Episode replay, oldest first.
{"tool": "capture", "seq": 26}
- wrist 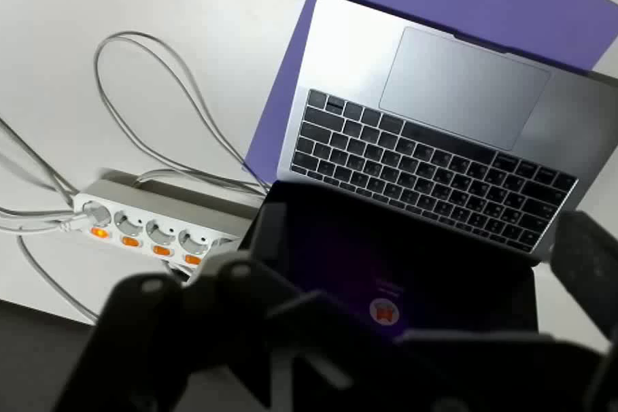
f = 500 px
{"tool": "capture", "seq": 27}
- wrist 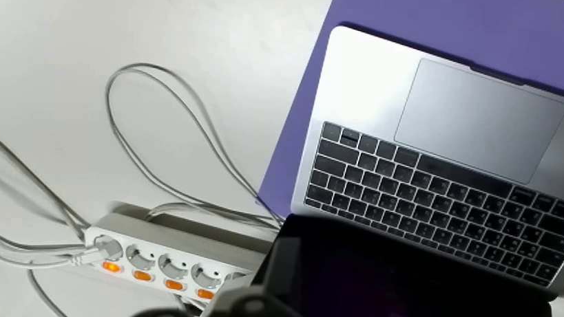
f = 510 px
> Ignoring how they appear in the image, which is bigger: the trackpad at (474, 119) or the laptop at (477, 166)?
The laptop
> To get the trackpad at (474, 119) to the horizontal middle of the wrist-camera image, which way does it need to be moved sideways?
Left
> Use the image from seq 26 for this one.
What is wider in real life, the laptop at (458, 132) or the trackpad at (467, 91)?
The laptop
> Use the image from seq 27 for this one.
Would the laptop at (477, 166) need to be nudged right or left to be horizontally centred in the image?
Left
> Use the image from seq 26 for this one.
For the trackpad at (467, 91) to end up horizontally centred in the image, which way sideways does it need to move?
Left
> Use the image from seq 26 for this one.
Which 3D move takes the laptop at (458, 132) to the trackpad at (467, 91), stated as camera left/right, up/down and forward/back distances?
0.3 cm right, 3.7 cm up and 2.0 cm back
